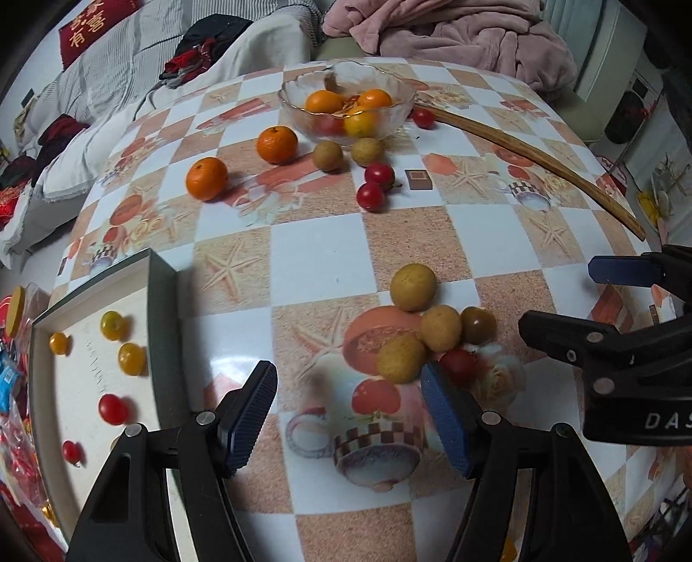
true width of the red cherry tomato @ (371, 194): 21 millimeters.
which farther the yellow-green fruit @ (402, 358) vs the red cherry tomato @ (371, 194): The red cherry tomato.
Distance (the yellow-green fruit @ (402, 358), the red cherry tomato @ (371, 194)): 111 millimeters.
